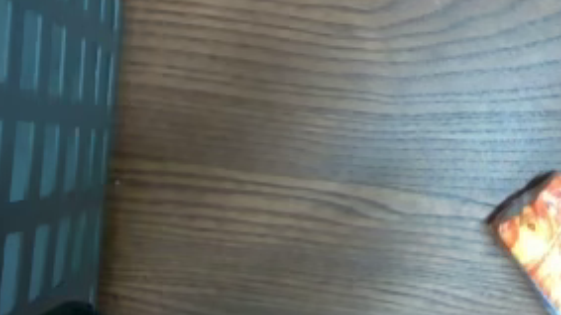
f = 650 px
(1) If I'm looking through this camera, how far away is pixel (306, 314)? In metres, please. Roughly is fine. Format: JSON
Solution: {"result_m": 0.36}
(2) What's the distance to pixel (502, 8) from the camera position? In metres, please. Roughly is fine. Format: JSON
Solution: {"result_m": 0.35}
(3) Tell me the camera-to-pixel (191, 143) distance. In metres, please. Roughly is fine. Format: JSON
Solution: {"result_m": 0.37}
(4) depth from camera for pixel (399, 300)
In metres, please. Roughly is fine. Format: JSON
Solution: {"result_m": 0.36}
